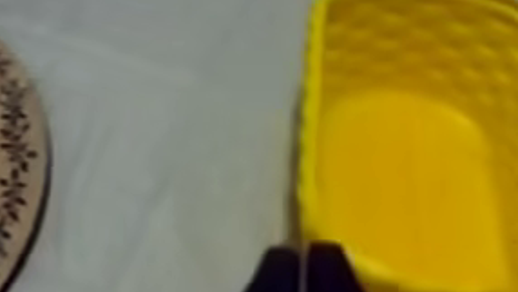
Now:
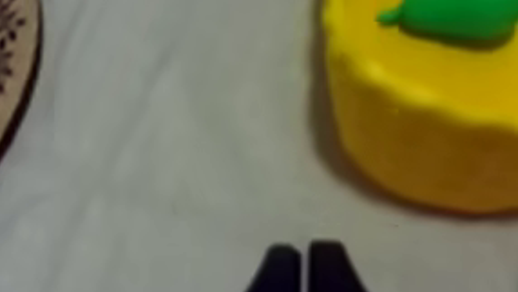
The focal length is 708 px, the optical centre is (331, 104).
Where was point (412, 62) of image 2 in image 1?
[378, 203]
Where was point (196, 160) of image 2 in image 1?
[185, 289]
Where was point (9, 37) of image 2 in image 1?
[22, 168]
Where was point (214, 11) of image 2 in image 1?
[204, 150]
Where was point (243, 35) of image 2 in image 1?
[229, 173]
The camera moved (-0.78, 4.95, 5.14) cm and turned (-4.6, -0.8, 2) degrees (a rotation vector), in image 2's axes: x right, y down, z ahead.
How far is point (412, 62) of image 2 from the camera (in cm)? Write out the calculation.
Match in image 1: (378, 203)
Lens distortion: small
Corrected for the turn = (378, 203) rotated by (4.6, 0.8, -2) degrees = (390, 144)
Parallax in y = 144 - 62 = 82 px
Pixels from centre = 144 - 104 = 40 px
Depth = (focal length × move down - pixels from centre × move ahead) / parallax = (708 × 4.95 - 40 × 5.14) / 82 = (3504.6 - 205.6) / 82 = 3299 / 82 = 40.2 cm
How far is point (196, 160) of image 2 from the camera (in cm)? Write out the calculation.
Match in image 1: (185, 289)
Lens distortion: too large to triangulate
Depth by eye ≈ 34.9 cm
